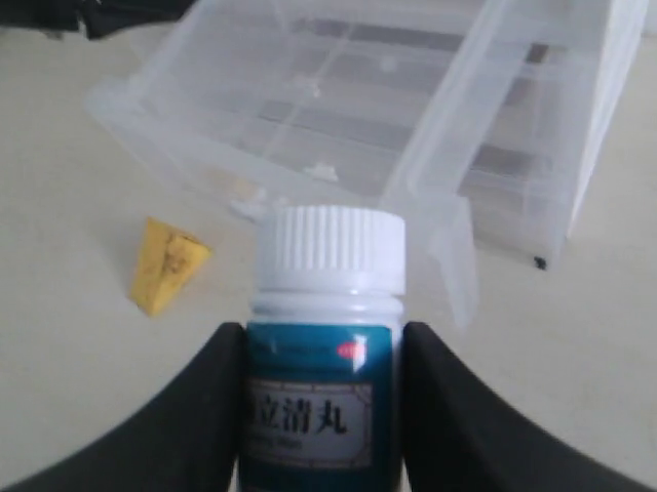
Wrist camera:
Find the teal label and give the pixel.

(297, 355)

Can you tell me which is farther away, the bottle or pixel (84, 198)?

Pixel (84, 198).

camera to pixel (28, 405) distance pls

40 centimeters.

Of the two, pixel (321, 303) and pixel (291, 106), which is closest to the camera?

Pixel (321, 303).

